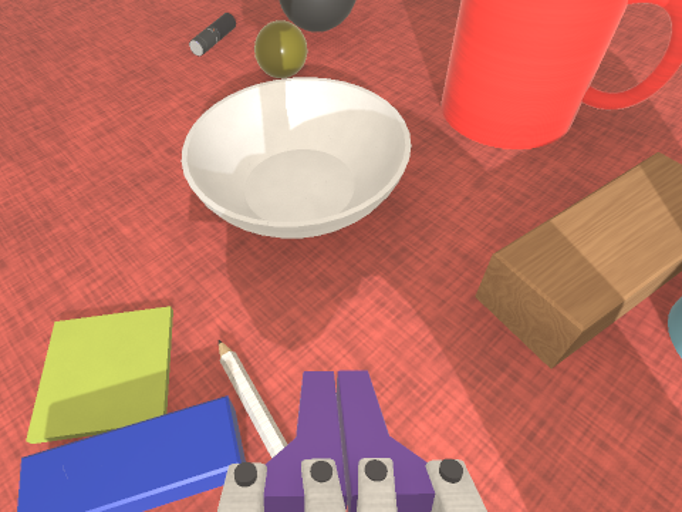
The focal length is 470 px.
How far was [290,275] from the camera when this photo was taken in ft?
0.81

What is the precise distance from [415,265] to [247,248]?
92 millimetres

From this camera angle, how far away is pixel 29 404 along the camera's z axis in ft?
0.67

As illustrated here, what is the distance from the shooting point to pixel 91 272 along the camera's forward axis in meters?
0.25

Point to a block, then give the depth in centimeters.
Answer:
(135, 464), 17.0 centimeters

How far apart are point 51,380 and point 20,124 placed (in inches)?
8.91

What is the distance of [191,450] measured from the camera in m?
0.17

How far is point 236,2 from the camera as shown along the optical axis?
1.459 feet

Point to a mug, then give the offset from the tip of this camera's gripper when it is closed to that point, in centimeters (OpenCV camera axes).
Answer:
(543,66), offset (11.1, -13.7, 13.9)

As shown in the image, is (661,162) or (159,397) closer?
(159,397)

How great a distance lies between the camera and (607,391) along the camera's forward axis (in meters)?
0.21

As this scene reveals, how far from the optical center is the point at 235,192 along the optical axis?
0.28 m

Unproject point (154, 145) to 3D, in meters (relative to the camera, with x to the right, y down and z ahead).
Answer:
(-0.130, -0.076, 0.314)

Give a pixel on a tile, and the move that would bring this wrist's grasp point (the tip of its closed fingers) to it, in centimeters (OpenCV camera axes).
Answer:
[103, 374], offset (-10.8, 2.0, 8.3)

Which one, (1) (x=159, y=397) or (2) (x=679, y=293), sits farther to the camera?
(2) (x=679, y=293)

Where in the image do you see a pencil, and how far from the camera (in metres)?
(252, 401), 0.198 metres

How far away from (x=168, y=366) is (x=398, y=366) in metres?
0.11

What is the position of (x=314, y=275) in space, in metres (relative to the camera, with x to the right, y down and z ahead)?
(-0.014, 0.010, 0.248)

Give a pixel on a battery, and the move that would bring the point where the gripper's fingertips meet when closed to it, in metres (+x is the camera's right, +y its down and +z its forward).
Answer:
[212, 34], offset (-0.106, -0.219, 0.260)

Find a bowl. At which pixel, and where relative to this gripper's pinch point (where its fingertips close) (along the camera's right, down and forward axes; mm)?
(296, 155), offset (-28, -99, 176)

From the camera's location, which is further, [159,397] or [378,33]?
[378,33]

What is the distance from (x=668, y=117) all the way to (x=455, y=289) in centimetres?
20.8

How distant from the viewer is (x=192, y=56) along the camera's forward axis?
0.39 metres
